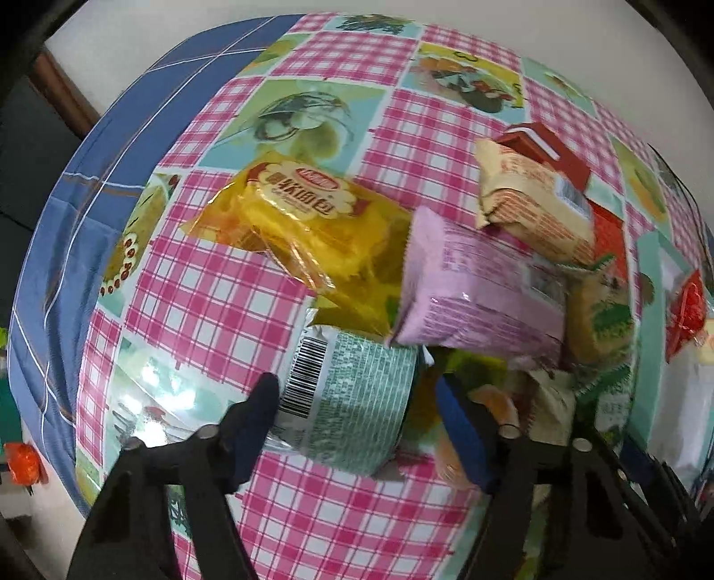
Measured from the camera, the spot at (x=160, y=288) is 0.143 m away.
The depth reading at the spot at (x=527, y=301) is 0.101 m.
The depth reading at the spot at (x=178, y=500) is 0.109 m.
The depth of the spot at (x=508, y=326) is 0.098 m.
